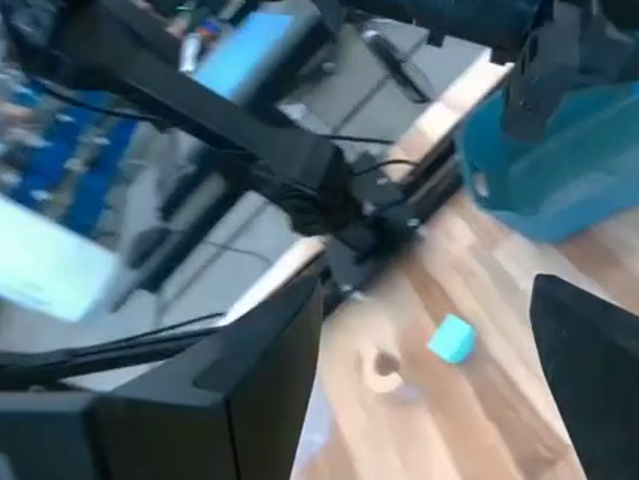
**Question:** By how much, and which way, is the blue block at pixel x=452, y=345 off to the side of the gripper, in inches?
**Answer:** 1.9 inches to the right

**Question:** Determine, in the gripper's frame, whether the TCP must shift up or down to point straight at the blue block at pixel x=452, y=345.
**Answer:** down

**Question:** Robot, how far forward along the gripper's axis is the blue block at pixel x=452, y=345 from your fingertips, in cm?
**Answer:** 25.7 centimetres

